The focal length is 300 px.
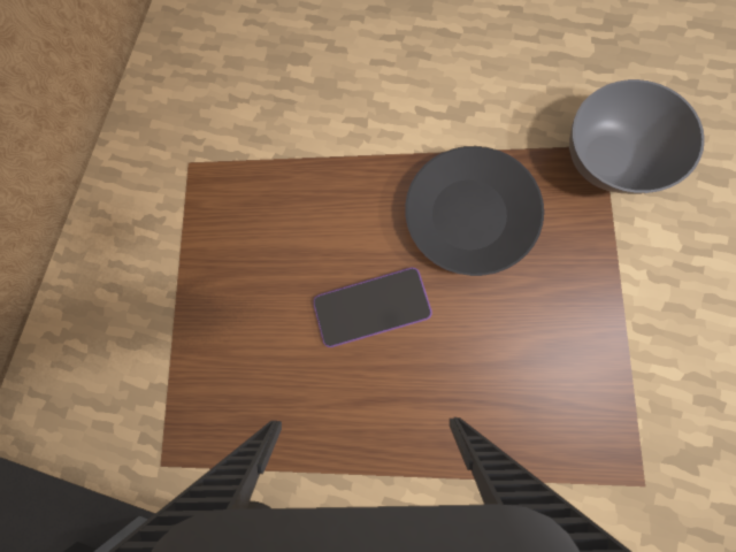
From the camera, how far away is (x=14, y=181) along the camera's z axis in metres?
0.401

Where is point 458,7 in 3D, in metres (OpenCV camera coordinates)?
(0.139, -0.414, 0.455)

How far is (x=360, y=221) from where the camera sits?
41.7 cm

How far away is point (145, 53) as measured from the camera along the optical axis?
488 millimetres

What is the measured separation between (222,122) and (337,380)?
0.425m

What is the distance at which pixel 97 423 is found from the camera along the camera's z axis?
0.407m

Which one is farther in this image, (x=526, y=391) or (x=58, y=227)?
(x=58, y=227)

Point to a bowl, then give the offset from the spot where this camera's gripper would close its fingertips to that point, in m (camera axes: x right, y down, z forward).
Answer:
(636, 137), offset (0.362, -0.253, 0.261)

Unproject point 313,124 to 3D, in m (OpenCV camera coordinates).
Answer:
(-0.083, -0.228, 0.446)

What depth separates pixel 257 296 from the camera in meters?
0.413

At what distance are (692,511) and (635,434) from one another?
98 mm

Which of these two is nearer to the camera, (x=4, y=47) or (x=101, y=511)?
(x=4, y=47)

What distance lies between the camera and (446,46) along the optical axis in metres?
0.447

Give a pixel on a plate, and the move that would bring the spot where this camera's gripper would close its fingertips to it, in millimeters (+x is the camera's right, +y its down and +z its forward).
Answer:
(474, 211), offset (146, -156, 267)

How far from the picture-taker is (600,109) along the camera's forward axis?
390mm

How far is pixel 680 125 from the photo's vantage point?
1.197 feet

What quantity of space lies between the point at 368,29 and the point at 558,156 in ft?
1.139

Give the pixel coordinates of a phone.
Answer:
[372, 307]

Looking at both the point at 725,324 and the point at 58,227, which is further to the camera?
the point at 58,227

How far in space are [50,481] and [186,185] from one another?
1726 mm
